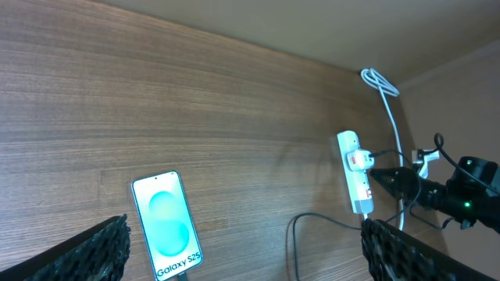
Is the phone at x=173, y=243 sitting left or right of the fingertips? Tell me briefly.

left

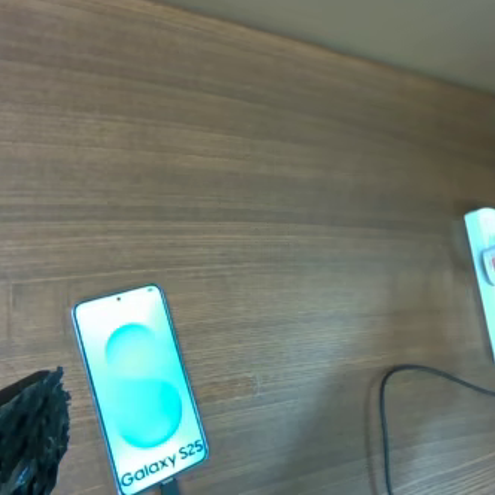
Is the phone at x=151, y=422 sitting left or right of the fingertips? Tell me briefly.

left

